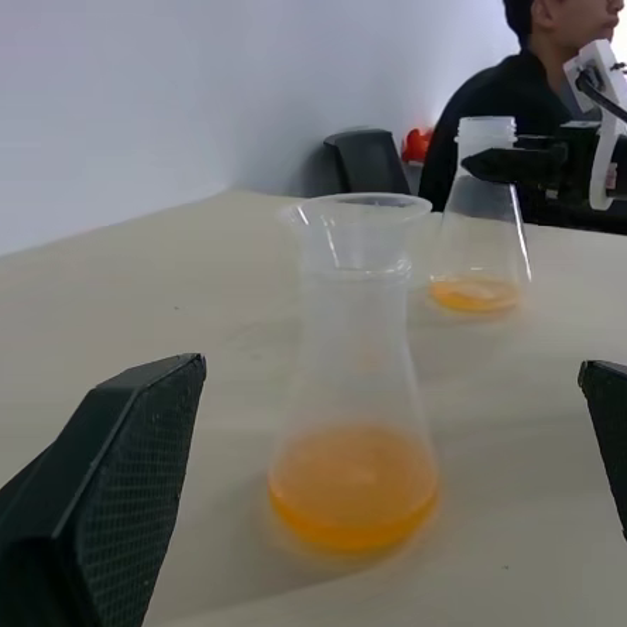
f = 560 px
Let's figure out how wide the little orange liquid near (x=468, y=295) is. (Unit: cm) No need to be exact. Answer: ~3 cm.
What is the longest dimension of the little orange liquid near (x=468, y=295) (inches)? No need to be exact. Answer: ~3 in.
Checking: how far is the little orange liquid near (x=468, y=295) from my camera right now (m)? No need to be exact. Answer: ~0.48 m.
